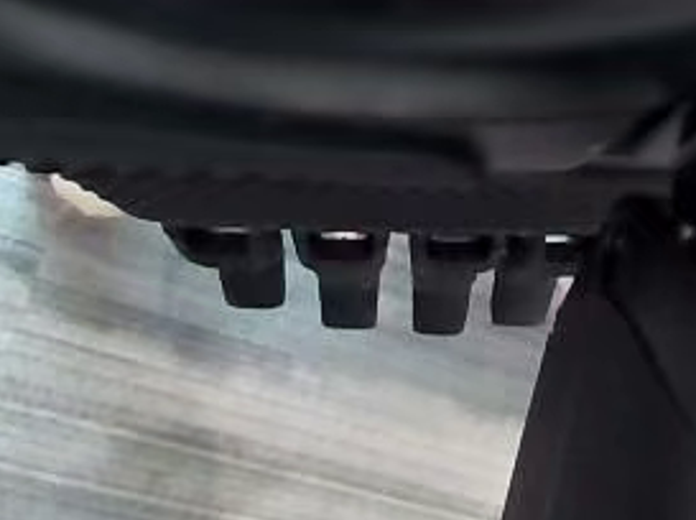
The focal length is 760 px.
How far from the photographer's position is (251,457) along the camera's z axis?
1.951ft

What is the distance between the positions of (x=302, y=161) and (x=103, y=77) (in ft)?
0.06

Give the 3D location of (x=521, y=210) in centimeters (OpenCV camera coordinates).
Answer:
(1.8, -0.5, 7.8)

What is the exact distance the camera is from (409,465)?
62.6cm

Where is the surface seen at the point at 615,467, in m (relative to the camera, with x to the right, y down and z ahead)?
(0.020, 0.016, 0.054)

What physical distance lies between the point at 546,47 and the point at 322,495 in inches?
23.06

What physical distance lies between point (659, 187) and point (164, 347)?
56.0cm

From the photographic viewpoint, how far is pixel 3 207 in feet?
1.93

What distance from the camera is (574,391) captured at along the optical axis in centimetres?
6.2

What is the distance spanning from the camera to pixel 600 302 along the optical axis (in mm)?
63

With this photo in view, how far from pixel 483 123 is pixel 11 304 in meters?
0.57

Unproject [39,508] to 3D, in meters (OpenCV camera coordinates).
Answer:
(-0.221, 0.180, 0.550)

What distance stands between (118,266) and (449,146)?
0.56 m

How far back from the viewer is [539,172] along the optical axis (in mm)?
69

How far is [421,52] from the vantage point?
0.190 feet

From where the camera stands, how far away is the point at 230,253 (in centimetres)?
11.8

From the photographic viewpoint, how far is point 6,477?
549 mm
